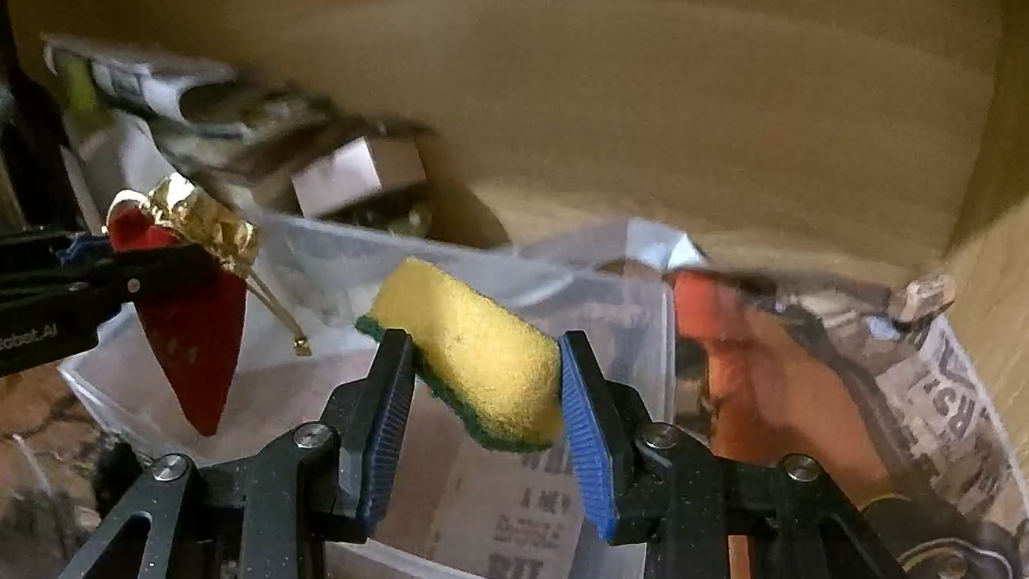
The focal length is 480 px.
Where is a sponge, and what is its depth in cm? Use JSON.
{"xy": [483, 361], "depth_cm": 11.5}
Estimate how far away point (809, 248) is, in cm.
29.7
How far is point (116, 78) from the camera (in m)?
0.27
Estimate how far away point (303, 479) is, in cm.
6.4
